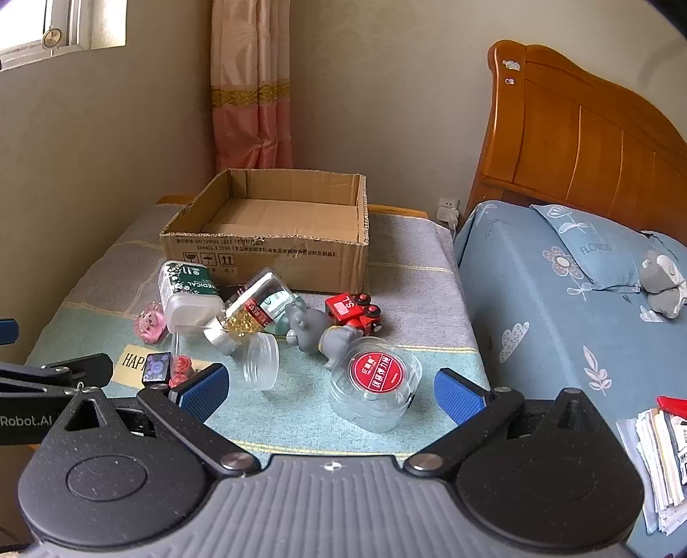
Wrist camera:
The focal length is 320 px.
I'd like the distance from the camera to the empty cardboard box at (x=275, y=253). [cm] Digits only. 36.1
What's the camera's distance to the blue sheet at (x=558, y=309) in cm? Digits only. 58.3
What distance separates the wooden headboard at (x=580, y=142) from the camera in cm? Digits only. 81.0
